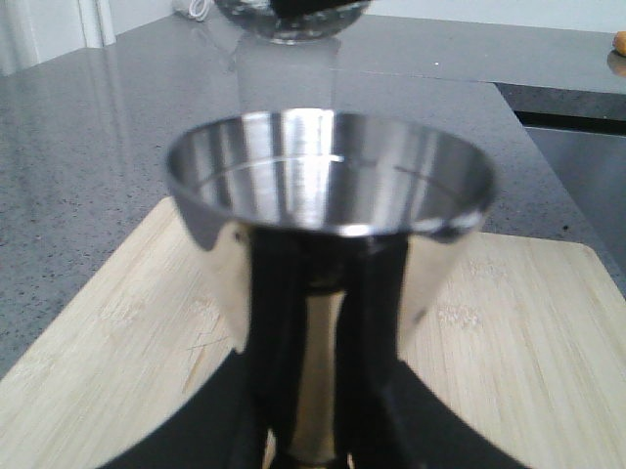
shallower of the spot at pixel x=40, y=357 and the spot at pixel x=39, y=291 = the spot at pixel x=40, y=357
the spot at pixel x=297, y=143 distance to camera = 5.1 inches
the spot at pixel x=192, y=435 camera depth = 2.5 inches
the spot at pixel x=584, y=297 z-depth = 10.1 inches
